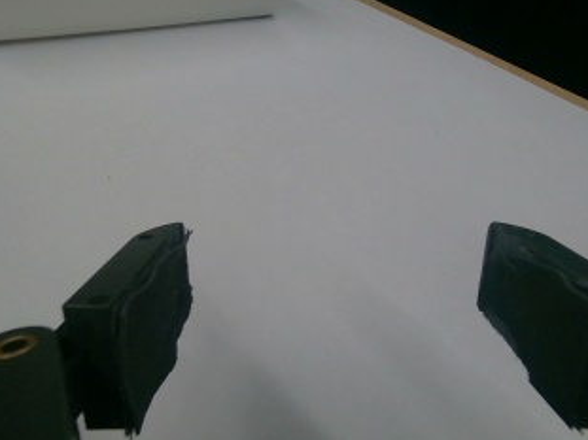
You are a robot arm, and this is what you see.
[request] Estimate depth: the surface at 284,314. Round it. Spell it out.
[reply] Sixteen centimetres.
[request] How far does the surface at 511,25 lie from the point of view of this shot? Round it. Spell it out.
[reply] One hundred sixty-five centimetres.
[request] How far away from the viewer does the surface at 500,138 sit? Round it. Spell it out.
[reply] Thirty centimetres.
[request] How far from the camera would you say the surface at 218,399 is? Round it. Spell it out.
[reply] Thirteen centimetres.
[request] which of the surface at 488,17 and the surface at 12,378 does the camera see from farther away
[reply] The surface at 488,17.
